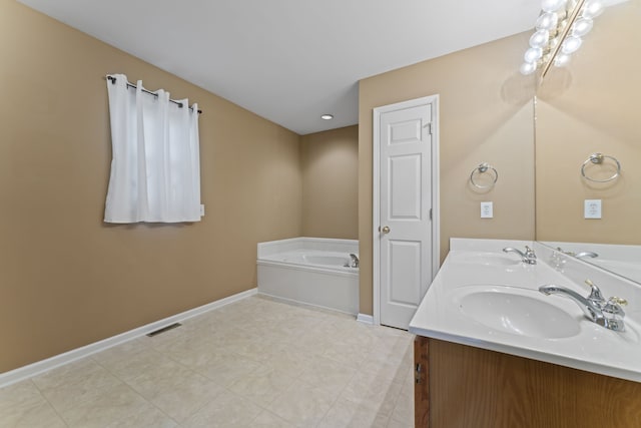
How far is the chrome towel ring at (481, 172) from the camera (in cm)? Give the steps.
Opposite edges: (469, 176), (498, 176)
True size ≈ 23.8 cm
Apparent size = 498 - 469 = 29 px
Focal length ≈ 250 px
Distance = focal length · true size / apparent size = 250 · 23.8 / 29 = 205.2 cm
